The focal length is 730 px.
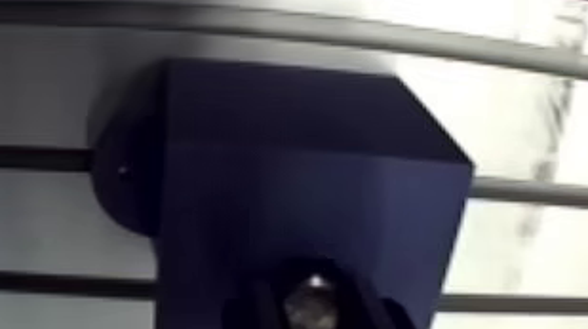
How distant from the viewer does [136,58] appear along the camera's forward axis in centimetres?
22.4

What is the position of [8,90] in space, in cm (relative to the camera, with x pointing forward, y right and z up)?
(22.1, -9.0, 2.5)

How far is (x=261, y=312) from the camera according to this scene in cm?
15.7

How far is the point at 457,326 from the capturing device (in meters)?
0.286

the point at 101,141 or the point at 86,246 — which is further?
the point at 86,246

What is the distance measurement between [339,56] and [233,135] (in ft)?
0.242

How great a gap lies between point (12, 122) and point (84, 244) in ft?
0.167

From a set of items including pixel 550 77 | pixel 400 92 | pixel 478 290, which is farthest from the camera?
pixel 478 290

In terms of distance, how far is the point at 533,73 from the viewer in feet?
0.802

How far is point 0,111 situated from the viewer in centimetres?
22.3

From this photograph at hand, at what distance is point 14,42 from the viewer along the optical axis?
0.215 meters

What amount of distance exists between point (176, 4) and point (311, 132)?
2.83 inches

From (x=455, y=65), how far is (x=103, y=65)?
0.375 ft

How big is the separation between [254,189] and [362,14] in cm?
8.5

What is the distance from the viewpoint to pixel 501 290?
0.920 ft

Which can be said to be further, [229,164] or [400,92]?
[400,92]

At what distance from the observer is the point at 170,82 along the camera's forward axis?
0.663 ft

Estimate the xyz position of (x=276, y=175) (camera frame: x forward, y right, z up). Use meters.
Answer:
(0.170, -0.004, -0.003)

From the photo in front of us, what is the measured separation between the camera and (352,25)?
23.3 centimetres

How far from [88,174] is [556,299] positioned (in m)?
0.196

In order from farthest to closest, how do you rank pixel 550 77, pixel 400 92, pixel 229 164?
pixel 550 77 → pixel 400 92 → pixel 229 164

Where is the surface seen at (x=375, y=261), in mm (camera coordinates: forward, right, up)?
(182, 21, -24)

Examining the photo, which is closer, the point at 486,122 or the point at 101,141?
the point at 101,141
